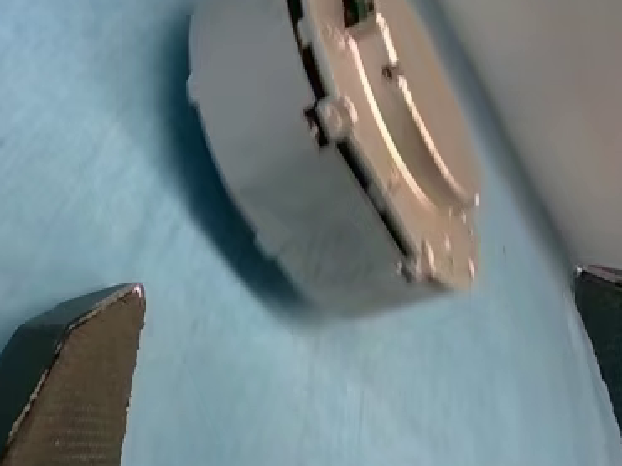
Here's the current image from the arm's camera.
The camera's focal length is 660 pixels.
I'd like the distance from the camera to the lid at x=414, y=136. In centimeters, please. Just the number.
14.2

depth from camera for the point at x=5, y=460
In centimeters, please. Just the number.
6.1

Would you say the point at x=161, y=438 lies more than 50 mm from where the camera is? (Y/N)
Y.

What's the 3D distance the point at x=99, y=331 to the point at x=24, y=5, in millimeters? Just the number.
78

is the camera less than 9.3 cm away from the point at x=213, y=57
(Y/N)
N.

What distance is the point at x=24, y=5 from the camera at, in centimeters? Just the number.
12.6

